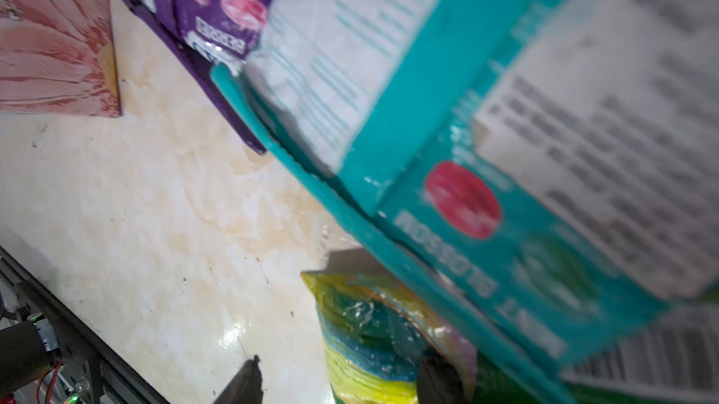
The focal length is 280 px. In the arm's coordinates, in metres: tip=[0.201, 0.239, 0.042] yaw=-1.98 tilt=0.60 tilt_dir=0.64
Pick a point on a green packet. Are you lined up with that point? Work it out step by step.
Green packet: pixel (372, 392)
Spot straight below the gripper: (349, 353)
Error right in the image ≈ 0.009 m
Error up in the image ≈ -0.013 m
Image right, in the arm's axes = (cos(yaw), sin(yaw)) = (cos(-1.98), sin(-1.98)) = (-0.398, -0.917)
Image up, in the arm's axes = (-sin(yaw), cos(yaw)) = (0.917, -0.398)
Move = error right × image right + error up × image up = 0.009 × (-0.398, -0.917) + (-0.013) × (0.917, -0.398) = (-0.016, -0.003) m
Target = tip + move = (0.201, 0.239) + (-0.016, -0.003) = (0.185, 0.236) m
Distance to move = √((-0.016)² + (-0.003)²) = 0.016 m
Lined up (within 0.02 m)? 0.016 < 0.02, so yes
